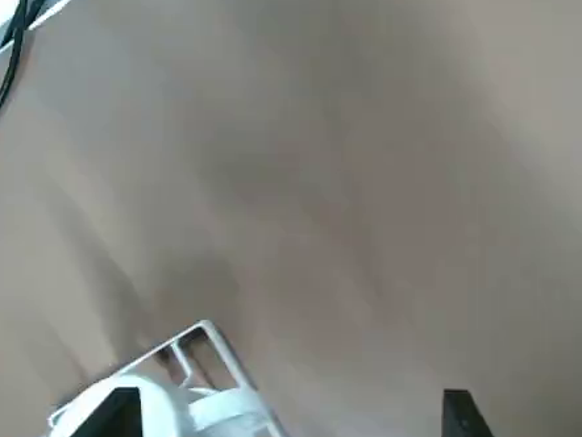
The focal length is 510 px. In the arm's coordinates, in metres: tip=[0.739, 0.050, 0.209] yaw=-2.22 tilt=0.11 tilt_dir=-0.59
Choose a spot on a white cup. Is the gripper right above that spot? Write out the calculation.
White cup: pixel (192, 428)
Where the gripper would land: (317, 300)
Error right in the image ≈ -0.047 m
Error up in the image ≈ -0.032 m
Image right, in the arm's axes = (cos(yaw), sin(yaw)) = (cos(-2.22), sin(-2.22)) = (-0.605, -0.797)
Image up, in the arm's axes = (-sin(yaw), cos(yaw)) = (0.797, -0.605)
Move = error right × image right + error up × image up = -0.047 × (-0.605, -0.797) + (-0.032) × (0.797, -0.605) = (0.003, 0.057) m
New position = tip + move = (0.739, 0.050) + (0.003, 0.057) = (0.742, 0.107) m
Length of the move = √(0.003² + 0.057²) = 0.057 m
Lined up (within 0.02 m)? 0.057 ≥ 0.02, so no
